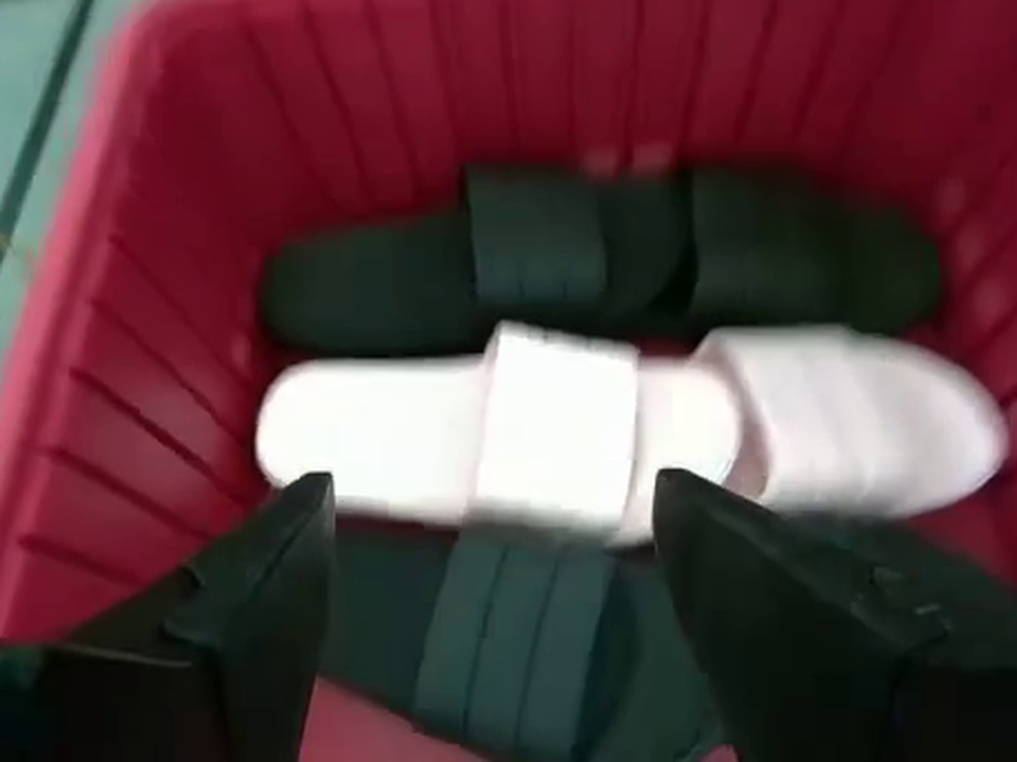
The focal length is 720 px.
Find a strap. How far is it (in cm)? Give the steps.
Location: (540, 247)
Opposite edges: (531, 170), (546, 321)
Size in the image = sqrt((546 - 531)**2 + (321 - 170)**2) = 152 px
Real size ~ 8.4 cm
Depth = focal length * real size / size in the image = 720 * 8.4 / 152 = 39.8 cm
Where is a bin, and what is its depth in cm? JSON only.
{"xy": [307, 87], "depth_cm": 39.2}
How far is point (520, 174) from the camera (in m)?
0.397
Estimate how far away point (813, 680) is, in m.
0.068
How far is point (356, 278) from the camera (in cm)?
41.3
